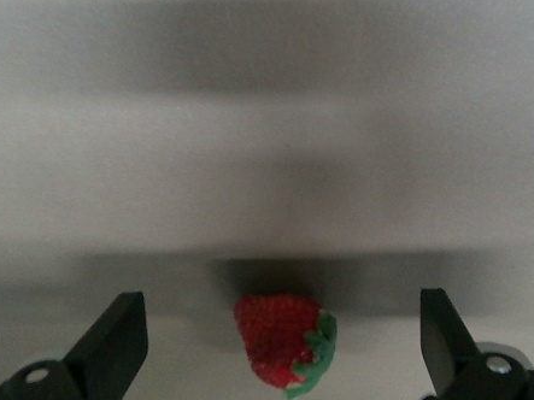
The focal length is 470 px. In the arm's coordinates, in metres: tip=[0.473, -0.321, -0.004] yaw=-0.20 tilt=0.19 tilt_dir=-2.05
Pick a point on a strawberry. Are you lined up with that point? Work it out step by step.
Strawberry: at (286, 331)
Where the gripper would land: (284, 301)
Offset right in the image ≈ 0.002 m
Offset up in the image ≈ -0.003 m
Image right, in the arm's axes = (cos(yaw), sin(yaw)) = (cos(-0.20), sin(-0.20)) = (0.980, -0.199)
Image up, in the arm's axes = (-sin(yaw), cos(yaw)) = (0.199, 0.980)
Move = offset right × image right + offset up × image up = 0.002 × (0.980, -0.199) + (-0.003) × (0.199, 0.980) = (0.001, -0.003) m
Target = tip + move = (0.473, -0.321) + (0.001, -0.003) = (0.474, -0.324) m
Distance to move = √(0.001² + (-0.003)²) = 0.003 m
Lined up (within 0.02 m)? 0.003 < 0.02, so yes
